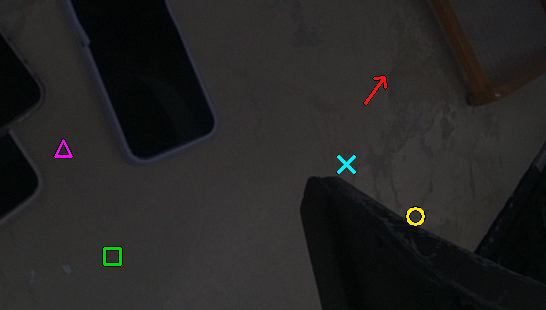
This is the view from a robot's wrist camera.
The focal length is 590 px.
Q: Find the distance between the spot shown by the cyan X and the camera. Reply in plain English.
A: The spot shown by the cyan X has a depth from the camera of 0.503 metres.
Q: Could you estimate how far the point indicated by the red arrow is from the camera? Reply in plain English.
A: The depth of the point indicated by the red arrow is 0.547 metres.
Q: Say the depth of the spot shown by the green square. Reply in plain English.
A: The distance from the camera to the spot shown by the green square is 0.380 metres.
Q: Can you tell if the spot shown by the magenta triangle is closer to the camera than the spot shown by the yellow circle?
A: Yes
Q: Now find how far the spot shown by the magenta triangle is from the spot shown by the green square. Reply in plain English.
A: The spot shown by the green square and the spot shown by the magenta triangle sit about 0.077 metres from each other.
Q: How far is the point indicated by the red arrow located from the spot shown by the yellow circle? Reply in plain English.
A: A string stretched from the point indicated by the red arrow to the spot shown by the yellow circle would measure 0.124 metres.
